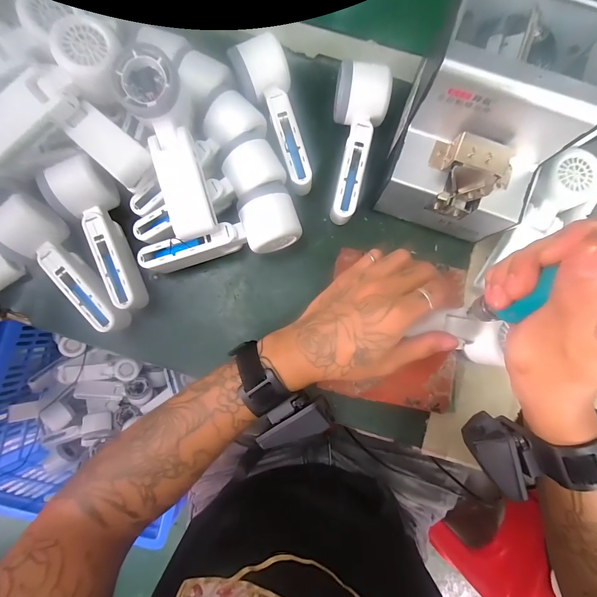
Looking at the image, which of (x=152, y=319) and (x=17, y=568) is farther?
(x=152, y=319)

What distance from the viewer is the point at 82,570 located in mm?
223

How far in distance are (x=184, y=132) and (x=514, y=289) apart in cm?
30.3

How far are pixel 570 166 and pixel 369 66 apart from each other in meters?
0.22

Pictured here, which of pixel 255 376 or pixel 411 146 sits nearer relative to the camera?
pixel 255 376

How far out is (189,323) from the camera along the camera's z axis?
13.78 inches

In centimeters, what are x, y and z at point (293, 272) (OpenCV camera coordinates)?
(-0.6, -3.0, 36.2)

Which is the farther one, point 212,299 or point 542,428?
point 212,299

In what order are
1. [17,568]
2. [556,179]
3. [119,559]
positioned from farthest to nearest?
1. [556,179]
2. [119,559]
3. [17,568]

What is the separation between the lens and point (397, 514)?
429mm

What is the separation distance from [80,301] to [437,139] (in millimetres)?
372

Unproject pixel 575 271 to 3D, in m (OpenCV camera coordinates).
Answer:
(0.135, -0.013, 0.153)

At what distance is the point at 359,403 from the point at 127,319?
10.46 inches

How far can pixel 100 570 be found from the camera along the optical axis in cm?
23.4

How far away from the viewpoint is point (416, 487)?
45.4 centimetres

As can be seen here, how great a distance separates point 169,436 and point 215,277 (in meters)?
0.17

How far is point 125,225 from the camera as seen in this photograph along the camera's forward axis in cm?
35.2

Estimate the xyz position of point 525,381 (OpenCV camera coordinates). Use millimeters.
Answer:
(149, 55, 207)

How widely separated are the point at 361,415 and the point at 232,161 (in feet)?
0.99

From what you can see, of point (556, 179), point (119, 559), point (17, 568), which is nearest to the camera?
point (17, 568)

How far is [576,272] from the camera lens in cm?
15.3

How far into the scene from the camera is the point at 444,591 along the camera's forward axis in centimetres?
94.9

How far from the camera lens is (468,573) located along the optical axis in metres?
0.69
